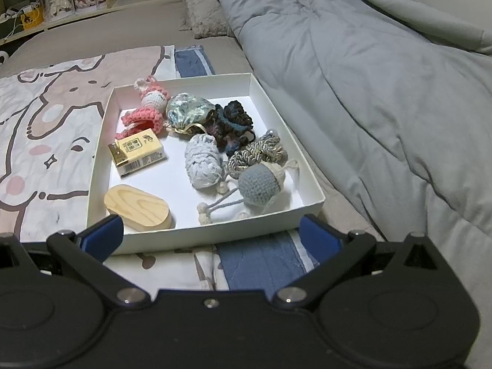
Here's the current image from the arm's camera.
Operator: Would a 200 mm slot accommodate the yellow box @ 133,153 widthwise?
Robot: yes
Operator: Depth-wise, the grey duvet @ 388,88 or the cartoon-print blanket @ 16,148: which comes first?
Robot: The grey duvet, by the look of it.
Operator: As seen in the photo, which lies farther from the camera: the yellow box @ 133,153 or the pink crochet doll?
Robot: It would be the pink crochet doll.
